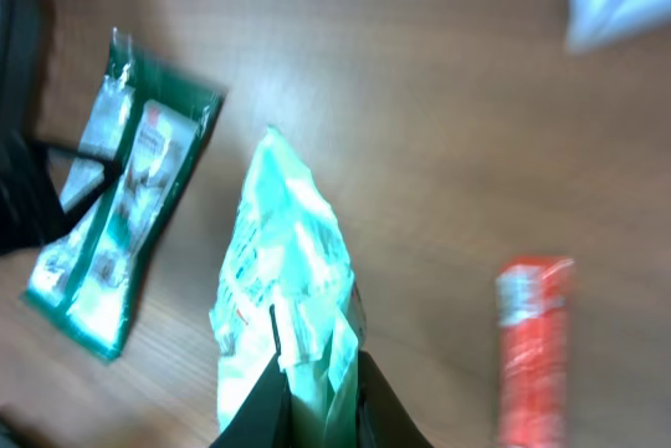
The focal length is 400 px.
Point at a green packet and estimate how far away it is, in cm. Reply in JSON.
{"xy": [149, 126], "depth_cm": 37.4}
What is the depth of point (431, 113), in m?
0.294
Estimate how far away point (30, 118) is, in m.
0.458
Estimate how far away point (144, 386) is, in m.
0.394
